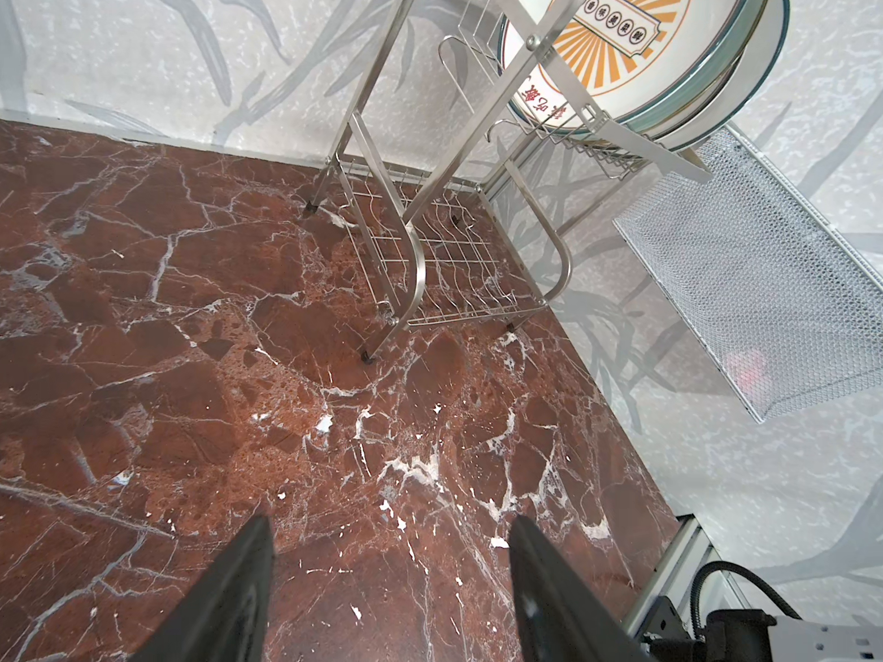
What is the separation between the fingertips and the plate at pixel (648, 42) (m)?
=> around 0.413 m
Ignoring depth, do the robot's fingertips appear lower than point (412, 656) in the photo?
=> no
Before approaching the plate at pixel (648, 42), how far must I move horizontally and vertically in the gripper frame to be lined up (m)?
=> right: 0.214 m and up: 0.141 m
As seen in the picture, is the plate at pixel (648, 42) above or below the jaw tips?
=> above
